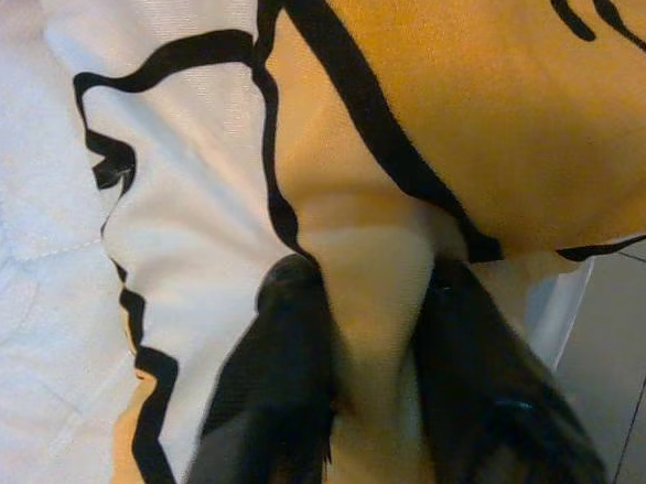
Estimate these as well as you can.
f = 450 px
The photo places pixel (330, 305) at a depth of 7.2 centimetres.
From pixel (58, 207) to pixel (330, 305) it is 10.6 centimetres.
The estimated depth of pixel (562, 68) from the camera is 7.1 centimetres.
